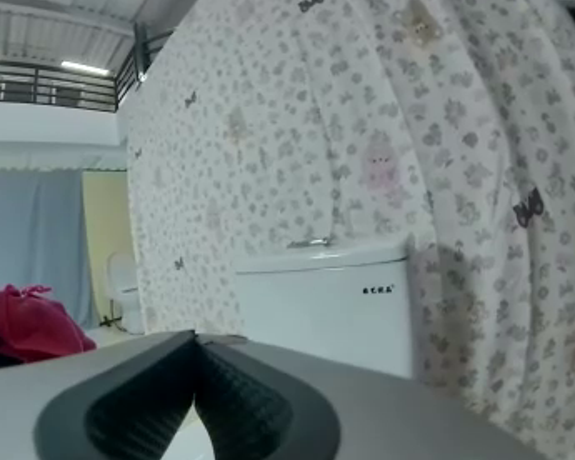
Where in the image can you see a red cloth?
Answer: (35, 325)
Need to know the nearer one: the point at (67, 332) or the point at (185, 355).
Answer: The point at (185, 355)
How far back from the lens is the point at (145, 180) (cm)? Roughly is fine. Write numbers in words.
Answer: One hundred twenty centimetres
